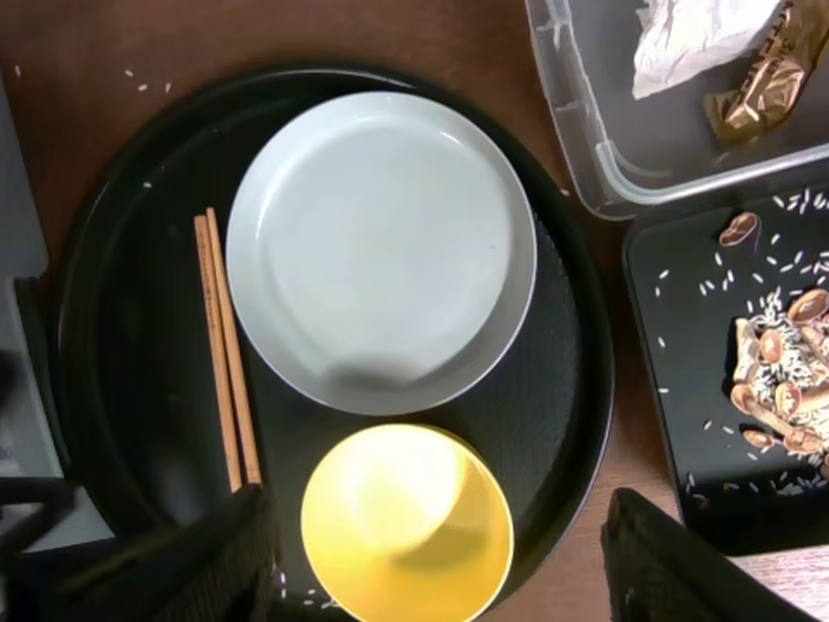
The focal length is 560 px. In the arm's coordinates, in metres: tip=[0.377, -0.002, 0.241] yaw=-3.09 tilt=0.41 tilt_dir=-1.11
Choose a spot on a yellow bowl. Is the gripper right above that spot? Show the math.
Yellow bowl: pixel (408, 524)
Going straight down, the gripper lands at: (505, 352)
Offset right in the picture ≈ -0.060 m
Offset up in the picture ≈ -0.112 m
Picture right, in the arm's axes = (cos(yaw), sin(yaw)) = (cos(-3.09), sin(-3.09)) = (-0.999, -0.052)
Picture up, in the arm's axes = (-sin(yaw), cos(yaw)) = (0.052, -0.999)
Move = offset right × picture right + offset up × picture up = -0.060 × (-0.999, -0.052) + (-0.112) × (0.052, -0.999) = (0.054, 0.115) m
Goal = tip + move = (0.377, -0.002) + (0.054, 0.115) = (0.431, 0.113) m
Length of the move = √(0.054² + 0.115²) = 0.127 m
Lined up (within 0.02 m)? 0.127 ≥ 0.02, so no
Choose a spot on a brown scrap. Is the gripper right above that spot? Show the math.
Brown scrap: pixel (745, 223)
Going straight down, the gripper lands at: (505, 352)
Offset right in the picture ≈ 0.129 m
Offset up in the picture ≈ 0.073 m
Picture right, in the arm's axes = (cos(yaw), sin(yaw)) = (cos(-3.09), sin(-3.09)) = (-0.999, -0.052)
Picture up, in the arm's axes = (-sin(yaw), cos(yaw)) = (0.052, -0.999)
Move = offset right × picture right + offset up × picture up = 0.129 × (-0.999, -0.052) + 0.073 × (0.052, -0.999) = (-0.125, -0.080) m
Goal = tip + move = (0.377, -0.002) + (-0.125, -0.080) = (0.252, -0.082) m
Length of the move = √((-0.125)² + (-0.080)²) = 0.148 m
Lined up (within 0.02 m)? 0.148 ≥ 0.02, so no
